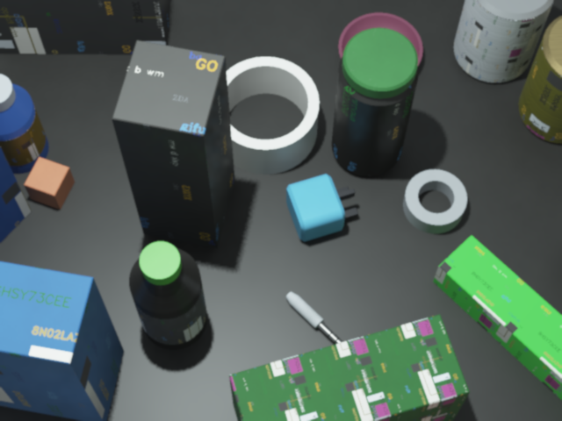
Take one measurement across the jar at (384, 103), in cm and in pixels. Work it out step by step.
True span ≈ 6.2 cm
Edges: (336, 96), (411, 107)
Span in the image = √((411 − 336)² + (107 − 96)²) = 76 px
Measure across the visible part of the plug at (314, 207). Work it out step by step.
True span ≈ 5.8 cm
Edges: (291, 214), (354, 196)
Span in the image = √((354 − 291)² + (214 − 196)²) = 66 px
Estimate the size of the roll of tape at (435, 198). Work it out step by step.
True span ≈ 5.6 cm
Edges: (427, 231), (442, 171)
Span in the image = √((442 − 427)² + (231 − 171)²) = 62 px
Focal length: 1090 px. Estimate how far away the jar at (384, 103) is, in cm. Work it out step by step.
Distance from the camera = focal length × true span ÷ span in the image = 1090 × 6.2 ÷ 76 = 88.9 cm
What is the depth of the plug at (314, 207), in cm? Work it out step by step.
Distance from the camera = focal length × true span ÷ span in the image = 1090 × 5.8 ÷ 66 = 95.8 cm
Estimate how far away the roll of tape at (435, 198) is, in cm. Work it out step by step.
Distance from the camera = focal length × true span ÷ span in the image = 1090 × 5.6 ÷ 62 = 98.5 cm
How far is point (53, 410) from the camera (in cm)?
87.3
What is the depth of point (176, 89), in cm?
78.4
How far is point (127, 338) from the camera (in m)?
0.920
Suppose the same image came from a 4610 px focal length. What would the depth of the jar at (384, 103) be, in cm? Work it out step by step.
Distance from the camera = focal length × true span ÷ span in the image = 4610 × 6.2 ÷ 76 = 376.1 cm
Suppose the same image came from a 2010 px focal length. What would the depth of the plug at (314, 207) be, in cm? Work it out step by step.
Distance from the camera = focal length × true span ÷ span in the image = 2010 × 5.8 ÷ 66 = 176.6 cm
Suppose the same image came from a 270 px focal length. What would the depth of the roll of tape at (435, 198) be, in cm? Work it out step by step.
Distance from the camera = focal length × true span ÷ span in the image = 270 × 5.6 ÷ 62 = 24.4 cm
